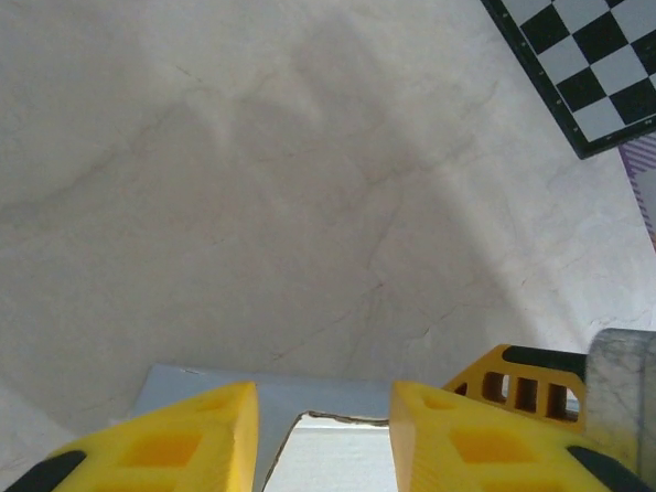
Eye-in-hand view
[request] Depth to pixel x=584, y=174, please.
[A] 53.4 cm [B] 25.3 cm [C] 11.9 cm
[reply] A
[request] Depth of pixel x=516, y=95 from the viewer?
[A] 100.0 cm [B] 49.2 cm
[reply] B
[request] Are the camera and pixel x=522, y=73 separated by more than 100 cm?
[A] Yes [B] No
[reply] B
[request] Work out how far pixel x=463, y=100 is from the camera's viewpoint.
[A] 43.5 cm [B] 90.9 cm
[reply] A
